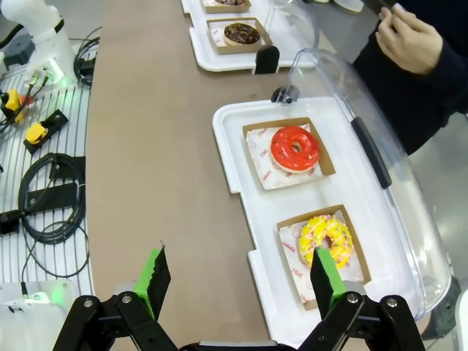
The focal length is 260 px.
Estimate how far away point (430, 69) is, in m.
0.278
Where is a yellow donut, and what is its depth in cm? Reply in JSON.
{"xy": [322, 227], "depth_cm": 40.0}
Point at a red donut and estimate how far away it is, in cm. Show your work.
Pixel: (295, 148)
Endpoints: (270, 149), (319, 149)
Size in the image = 319 − 270 = 49 px
Real size ≈ 9.0 cm
Distance from the camera = focal length × real size ÷ size in the image = 260 × 9.0 ÷ 49 = 47.8 cm
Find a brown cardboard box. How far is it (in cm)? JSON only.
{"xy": [223, 49], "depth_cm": 57.1}
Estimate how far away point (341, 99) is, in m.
0.330
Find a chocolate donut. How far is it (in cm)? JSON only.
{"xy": [238, 33], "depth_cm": 59.6}
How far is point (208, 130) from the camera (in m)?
0.500
